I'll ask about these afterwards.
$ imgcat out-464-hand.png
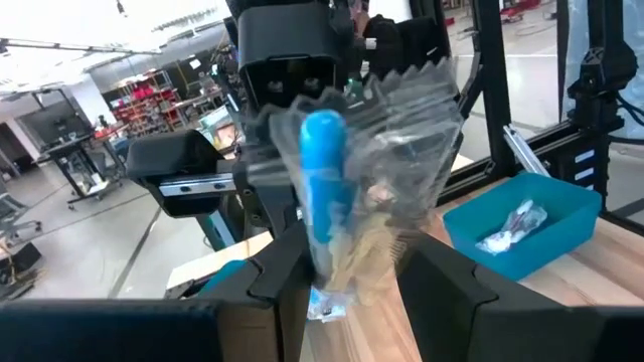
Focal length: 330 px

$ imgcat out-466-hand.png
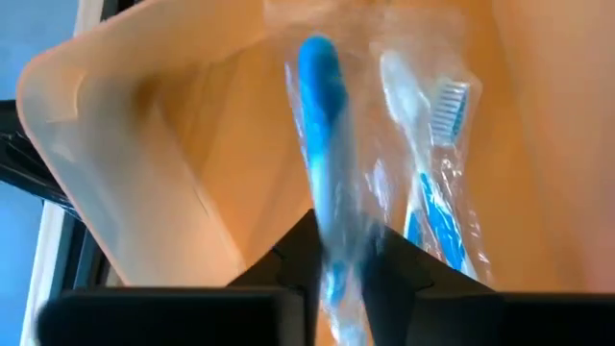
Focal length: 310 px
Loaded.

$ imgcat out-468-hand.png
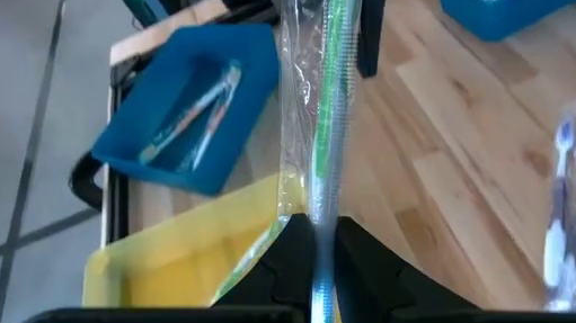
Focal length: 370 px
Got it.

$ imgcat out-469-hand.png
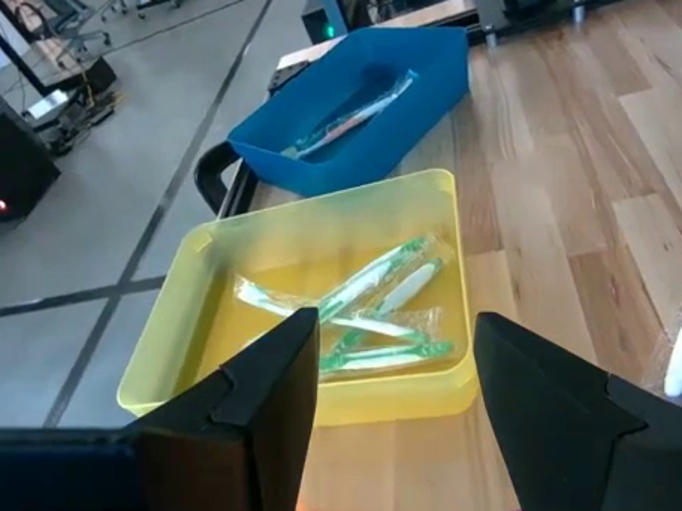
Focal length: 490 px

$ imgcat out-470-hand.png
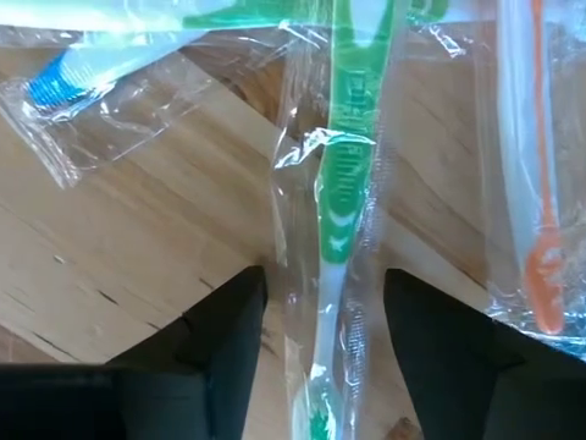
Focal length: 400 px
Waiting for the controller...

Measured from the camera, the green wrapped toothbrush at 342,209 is 0.1 m away.
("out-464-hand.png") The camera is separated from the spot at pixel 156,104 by 4.8 m.
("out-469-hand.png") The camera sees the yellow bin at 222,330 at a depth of 0.4 m.
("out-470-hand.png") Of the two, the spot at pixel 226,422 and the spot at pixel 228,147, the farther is the spot at pixel 228,147.
